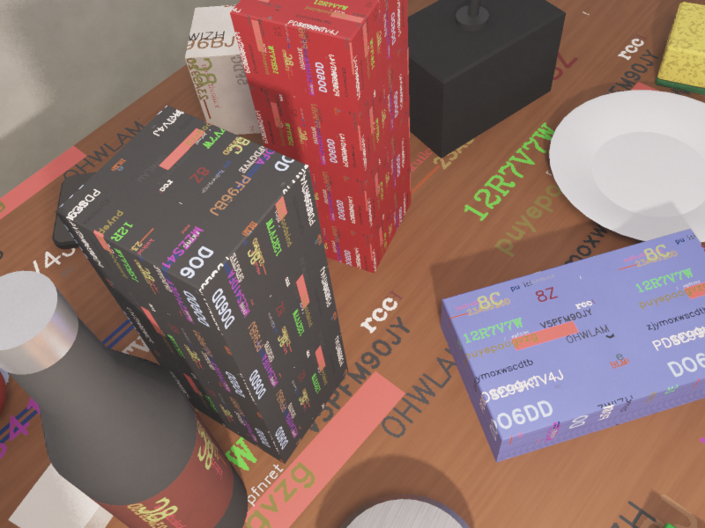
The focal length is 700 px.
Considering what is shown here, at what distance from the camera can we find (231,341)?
30.1 centimetres

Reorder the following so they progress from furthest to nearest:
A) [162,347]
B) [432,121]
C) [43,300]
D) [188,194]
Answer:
[432,121]
[162,347]
[188,194]
[43,300]

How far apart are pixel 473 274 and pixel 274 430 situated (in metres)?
0.187

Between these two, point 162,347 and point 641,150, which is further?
point 641,150

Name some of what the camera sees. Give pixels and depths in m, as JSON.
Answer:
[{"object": "bottle", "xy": [115, 417], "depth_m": 0.268}, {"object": "box", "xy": [336, 110], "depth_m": 0.379}, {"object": "plate", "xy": [634, 163], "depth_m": 0.534}]

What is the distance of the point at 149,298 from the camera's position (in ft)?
1.027

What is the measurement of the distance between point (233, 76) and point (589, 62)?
0.307 metres

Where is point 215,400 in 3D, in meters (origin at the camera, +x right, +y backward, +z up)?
(-0.078, -0.399, -0.078)

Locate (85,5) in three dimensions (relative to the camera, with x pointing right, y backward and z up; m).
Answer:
(-0.314, -0.821, 0.304)

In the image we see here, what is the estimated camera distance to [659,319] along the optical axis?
1.377 ft

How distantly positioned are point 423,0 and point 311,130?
340 millimetres

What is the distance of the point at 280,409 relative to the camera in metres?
0.382

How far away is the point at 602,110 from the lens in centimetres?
55.5

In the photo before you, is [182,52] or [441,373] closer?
[441,373]

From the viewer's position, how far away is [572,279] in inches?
17.33

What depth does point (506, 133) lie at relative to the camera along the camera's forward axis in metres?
0.568

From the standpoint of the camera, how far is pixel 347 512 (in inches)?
16.01

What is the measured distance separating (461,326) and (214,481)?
0.172m
